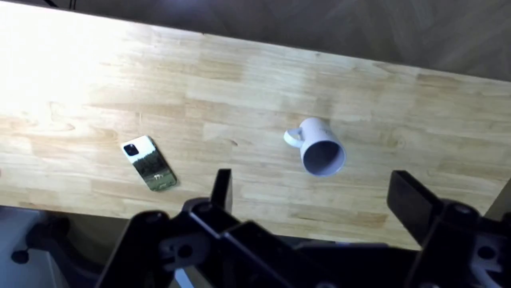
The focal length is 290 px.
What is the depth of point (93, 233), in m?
1.76
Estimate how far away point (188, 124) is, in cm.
66.6
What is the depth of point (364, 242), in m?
0.85
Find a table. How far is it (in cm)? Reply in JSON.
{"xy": [255, 92], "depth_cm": 62.9}
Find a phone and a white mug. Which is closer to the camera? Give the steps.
Phone: pixel (149, 163), depth ≈ 70.7 cm
White mug: pixel (317, 137), depth ≈ 56.0 cm
Depths: 56.0 < 70.7
Closer: white mug
